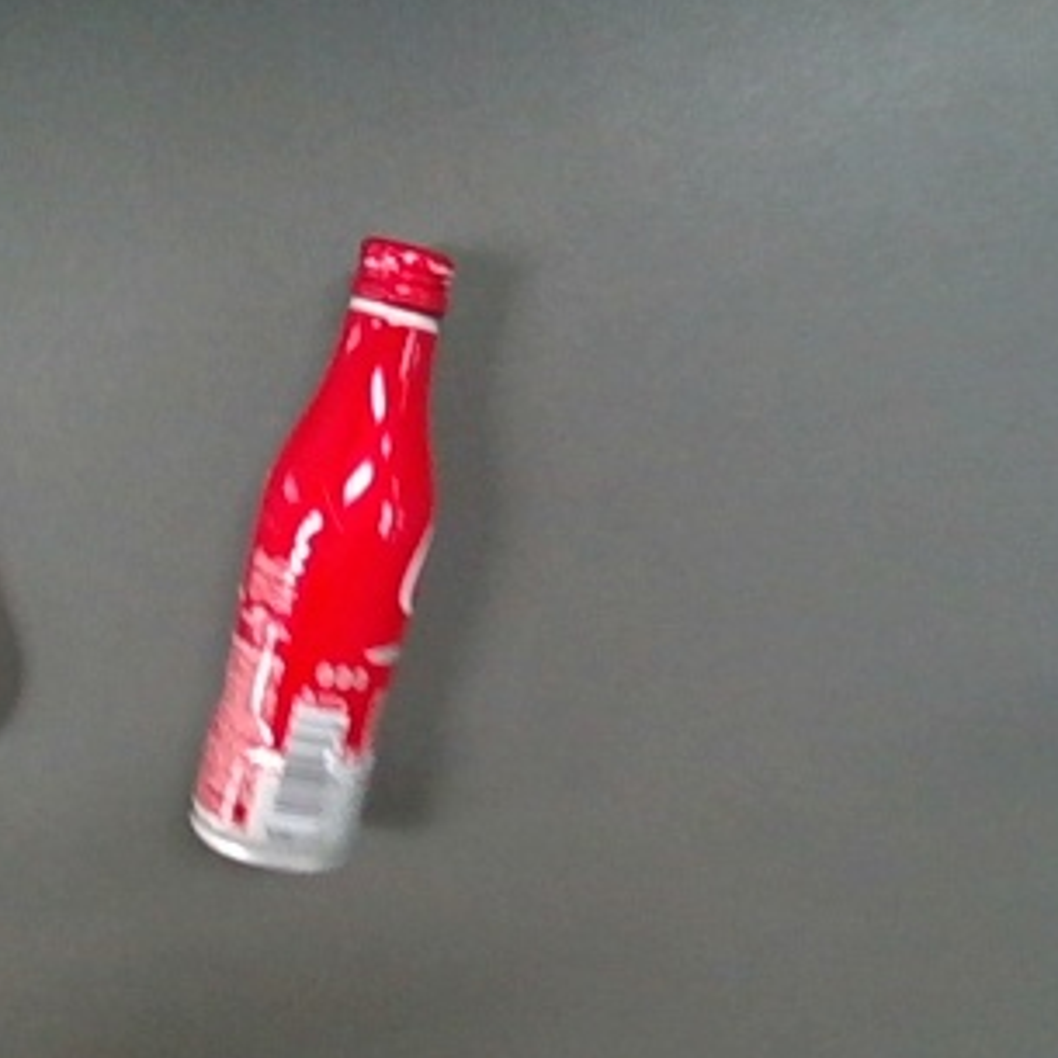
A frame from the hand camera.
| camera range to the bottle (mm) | 383 |
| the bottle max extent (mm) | 186 |
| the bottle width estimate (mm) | 49 |
